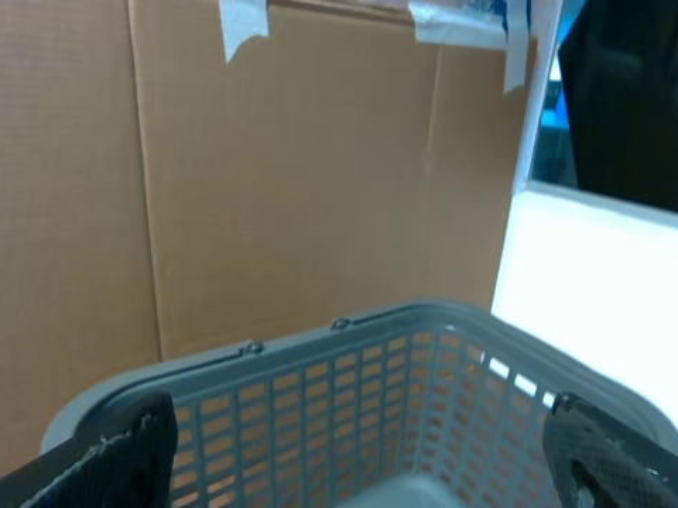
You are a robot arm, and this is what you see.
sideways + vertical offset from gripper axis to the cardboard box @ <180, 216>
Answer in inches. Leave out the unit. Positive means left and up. +7.1, -3.8
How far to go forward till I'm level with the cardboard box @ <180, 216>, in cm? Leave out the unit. 36.1
